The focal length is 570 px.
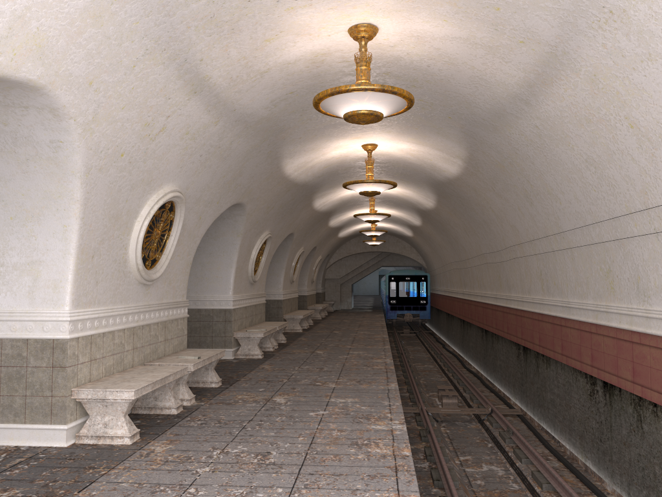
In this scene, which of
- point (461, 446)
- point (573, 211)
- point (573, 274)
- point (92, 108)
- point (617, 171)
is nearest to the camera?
point (92, 108)

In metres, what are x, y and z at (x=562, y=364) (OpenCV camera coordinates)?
(3.57, 1.78, 8.84)

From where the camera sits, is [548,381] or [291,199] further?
[291,199]

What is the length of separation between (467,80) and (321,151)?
417 cm

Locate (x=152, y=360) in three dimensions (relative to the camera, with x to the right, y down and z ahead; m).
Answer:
(-2.25, 1.41, 7.23)

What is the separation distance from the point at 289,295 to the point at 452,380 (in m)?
6.11

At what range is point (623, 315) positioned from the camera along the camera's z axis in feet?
20.9

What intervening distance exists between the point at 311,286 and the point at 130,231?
60.7 ft

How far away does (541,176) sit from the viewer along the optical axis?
760 centimetres

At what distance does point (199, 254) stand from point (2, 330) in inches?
235

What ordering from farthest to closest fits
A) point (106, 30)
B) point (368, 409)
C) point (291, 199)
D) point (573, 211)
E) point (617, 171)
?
point (291, 199), point (573, 211), point (368, 409), point (617, 171), point (106, 30)

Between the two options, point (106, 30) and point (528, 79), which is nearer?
point (106, 30)

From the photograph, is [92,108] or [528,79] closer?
[92,108]

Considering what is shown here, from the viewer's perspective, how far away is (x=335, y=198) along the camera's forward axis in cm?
1587

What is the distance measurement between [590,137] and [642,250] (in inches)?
49.1

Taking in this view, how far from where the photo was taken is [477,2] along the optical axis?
4862 millimetres

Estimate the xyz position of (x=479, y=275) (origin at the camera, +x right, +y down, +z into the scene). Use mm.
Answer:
(3918, 709, 15141)

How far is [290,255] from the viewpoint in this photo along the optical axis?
17.4 meters

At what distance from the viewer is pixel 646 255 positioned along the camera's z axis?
5.71 meters

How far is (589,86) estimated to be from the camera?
16.7ft

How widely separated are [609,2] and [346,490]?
3.91m

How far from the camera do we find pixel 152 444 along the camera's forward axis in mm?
5271

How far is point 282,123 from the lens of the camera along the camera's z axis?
8050 millimetres
